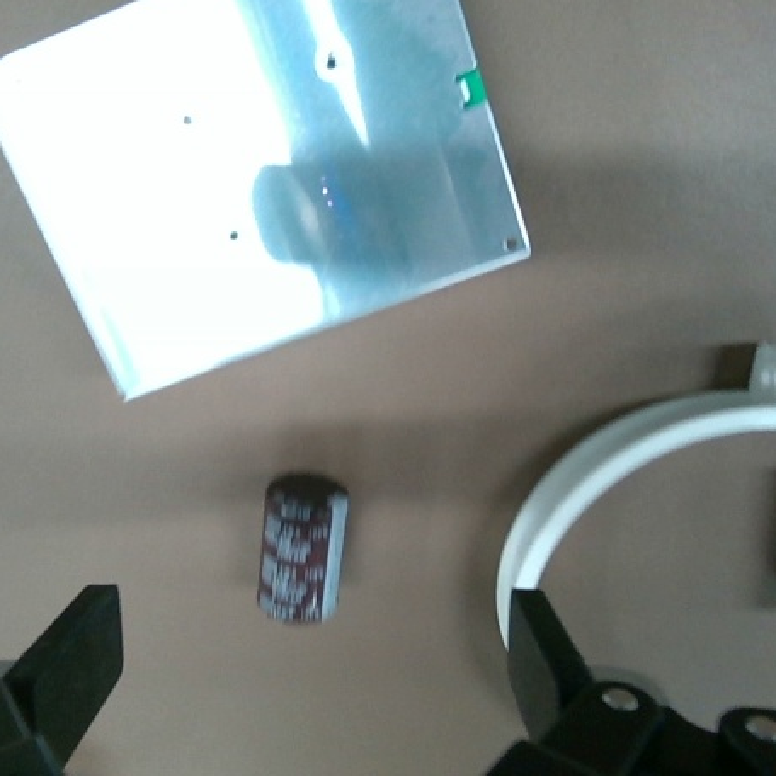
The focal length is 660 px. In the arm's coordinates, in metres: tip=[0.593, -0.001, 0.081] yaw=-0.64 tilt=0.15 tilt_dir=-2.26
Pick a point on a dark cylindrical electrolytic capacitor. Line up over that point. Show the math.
Dark cylindrical electrolytic capacitor: at (307, 504)
Going straight down, the gripper lands at: (327, 511)
Gap right in the image ≈ -0.007 m
Gap up in the image ≈ 0.002 m
Image right, in the arm's axes = (cos(yaw), sin(yaw)) = (cos(-0.64), sin(-0.64)) = (0.802, -0.597)
Image up, in the arm's axes = (-sin(yaw), cos(yaw)) = (0.597, 0.802)
Move = gap right * image right + gap up * image up = -0.007 * (0.802, -0.597) + 0.002 * (0.597, 0.802) = (-0.004, 0.006) m
Goal = tip + move = (0.593, -0.001) + (-0.004, 0.006) = (0.589, 0.005) m
Length of the move = sqrt((-0.004)^2 + 0.006^2) = 0.007 m
Lined up to begin with (within 0.02 m)? 0.007 < 0.02, so yes
